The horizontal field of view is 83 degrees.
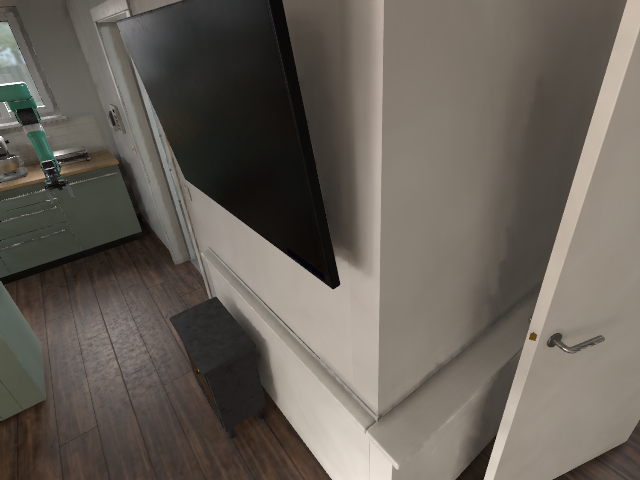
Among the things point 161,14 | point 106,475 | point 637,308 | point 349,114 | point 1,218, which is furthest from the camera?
point 1,218

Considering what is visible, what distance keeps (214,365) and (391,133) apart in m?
1.37

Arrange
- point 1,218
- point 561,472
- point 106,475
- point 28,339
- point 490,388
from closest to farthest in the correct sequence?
point 490,388
point 561,472
point 106,475
point 28,339
point 1,218

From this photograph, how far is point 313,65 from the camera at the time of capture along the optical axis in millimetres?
820

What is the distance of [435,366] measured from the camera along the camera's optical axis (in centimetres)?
132.8

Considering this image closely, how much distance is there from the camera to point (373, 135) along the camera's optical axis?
2.447ft

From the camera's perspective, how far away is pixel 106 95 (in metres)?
3.32

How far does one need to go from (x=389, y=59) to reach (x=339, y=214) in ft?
1.30

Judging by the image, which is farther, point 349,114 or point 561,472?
point 561,472

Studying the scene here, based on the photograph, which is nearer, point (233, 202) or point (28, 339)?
point (233, 202)

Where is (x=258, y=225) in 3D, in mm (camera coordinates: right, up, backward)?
(-190, 45, -1121)

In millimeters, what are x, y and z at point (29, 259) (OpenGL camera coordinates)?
(-2746, -184, -3422)

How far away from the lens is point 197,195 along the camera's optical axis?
2.02m

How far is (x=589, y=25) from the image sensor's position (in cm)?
107.4

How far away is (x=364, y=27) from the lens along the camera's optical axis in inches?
26.19

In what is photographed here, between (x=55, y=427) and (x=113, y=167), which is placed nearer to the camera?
(x=55, y=427)

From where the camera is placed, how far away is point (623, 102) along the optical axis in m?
0.71

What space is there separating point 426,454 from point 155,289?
2.65 m

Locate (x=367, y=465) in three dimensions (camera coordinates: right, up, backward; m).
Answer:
(0.173, -0.820, -1.316)

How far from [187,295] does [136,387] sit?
911 mm

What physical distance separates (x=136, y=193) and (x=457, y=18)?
4096mm

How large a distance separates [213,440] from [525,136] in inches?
80.11

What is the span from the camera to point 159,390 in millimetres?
2266
